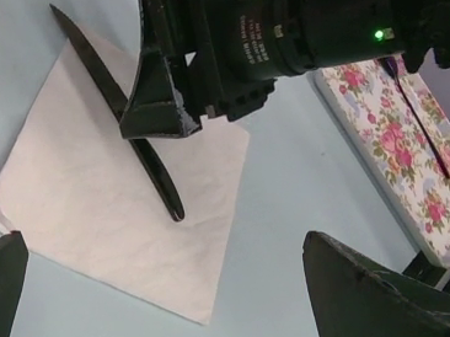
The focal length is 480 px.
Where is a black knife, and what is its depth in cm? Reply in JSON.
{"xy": [110, 90], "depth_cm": 41.7}
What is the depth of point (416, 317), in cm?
8.3
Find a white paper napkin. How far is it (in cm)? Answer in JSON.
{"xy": [71, 188], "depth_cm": 37.2}
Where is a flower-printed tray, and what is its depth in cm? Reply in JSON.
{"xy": [443, 210], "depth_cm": 62.6}
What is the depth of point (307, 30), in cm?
26.7
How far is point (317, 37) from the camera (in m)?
0.266
